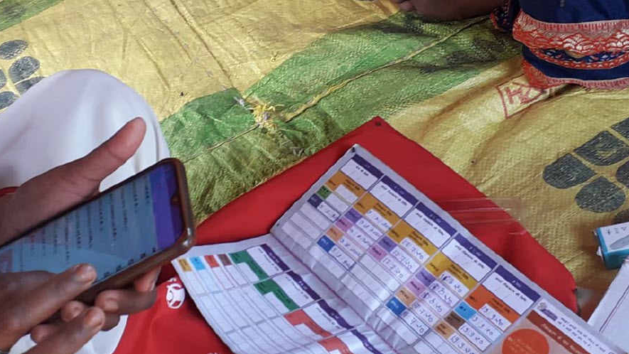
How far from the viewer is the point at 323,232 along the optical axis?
0.93 metres

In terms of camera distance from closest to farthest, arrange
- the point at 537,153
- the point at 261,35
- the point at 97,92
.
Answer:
the point at 97,92 → the point at 537,153 → the point at 261,35

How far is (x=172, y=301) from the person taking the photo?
2.74 feet

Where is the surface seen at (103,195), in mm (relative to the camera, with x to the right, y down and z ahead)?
(-164, 14, 685)

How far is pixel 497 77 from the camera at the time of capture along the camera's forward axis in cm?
117

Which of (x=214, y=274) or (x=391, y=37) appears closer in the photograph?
(x=214, y=274)

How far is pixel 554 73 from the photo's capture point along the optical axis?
1.12 m

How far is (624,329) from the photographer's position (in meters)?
0.84

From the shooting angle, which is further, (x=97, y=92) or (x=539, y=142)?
(x=539, y=142)

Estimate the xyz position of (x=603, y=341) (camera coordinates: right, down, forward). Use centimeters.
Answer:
(25, 14, 77)

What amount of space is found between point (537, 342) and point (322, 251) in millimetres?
235

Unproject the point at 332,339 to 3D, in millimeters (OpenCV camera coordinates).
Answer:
(16, 150, 825)

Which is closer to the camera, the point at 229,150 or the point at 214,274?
the point at 214,274

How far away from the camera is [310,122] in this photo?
3.77 feet

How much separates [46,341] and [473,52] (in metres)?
0.86

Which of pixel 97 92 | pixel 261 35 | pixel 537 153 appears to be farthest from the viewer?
pixel 261 35

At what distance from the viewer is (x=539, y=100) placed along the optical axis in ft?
3.73

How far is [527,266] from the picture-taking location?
878mm

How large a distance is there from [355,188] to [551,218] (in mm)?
230

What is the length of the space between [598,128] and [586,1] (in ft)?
0.51

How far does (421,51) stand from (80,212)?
67cm

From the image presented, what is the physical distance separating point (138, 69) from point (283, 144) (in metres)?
0.26

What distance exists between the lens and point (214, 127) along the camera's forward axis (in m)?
1.16
